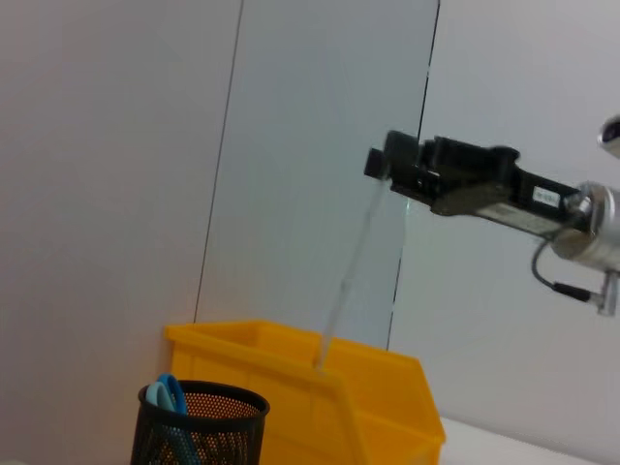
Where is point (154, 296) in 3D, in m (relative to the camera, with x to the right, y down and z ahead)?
(-0.129, 0.054, 0.513)

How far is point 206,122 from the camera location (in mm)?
539

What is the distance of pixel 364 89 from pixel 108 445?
50.7cm

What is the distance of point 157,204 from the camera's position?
1.654 feet

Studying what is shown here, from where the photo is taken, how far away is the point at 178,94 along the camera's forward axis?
0.508 m

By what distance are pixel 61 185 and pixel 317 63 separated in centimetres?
34.3

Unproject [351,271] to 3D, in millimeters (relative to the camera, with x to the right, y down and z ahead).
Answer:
(64, 50, 790)

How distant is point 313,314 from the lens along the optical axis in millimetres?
727

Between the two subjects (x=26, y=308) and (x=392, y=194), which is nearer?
(x=26, y=308)

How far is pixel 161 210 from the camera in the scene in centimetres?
50.8

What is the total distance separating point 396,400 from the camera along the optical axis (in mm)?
532

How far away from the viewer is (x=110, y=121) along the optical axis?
45.6cm

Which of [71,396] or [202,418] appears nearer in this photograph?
[202,418]

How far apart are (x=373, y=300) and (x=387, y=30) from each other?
0.372 meters

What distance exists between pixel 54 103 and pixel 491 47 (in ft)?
2.119

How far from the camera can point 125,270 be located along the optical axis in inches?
19.11

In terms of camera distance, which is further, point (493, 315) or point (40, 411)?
point (493, 315)

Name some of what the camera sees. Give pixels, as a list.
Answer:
- transparent ruler (348, 276)
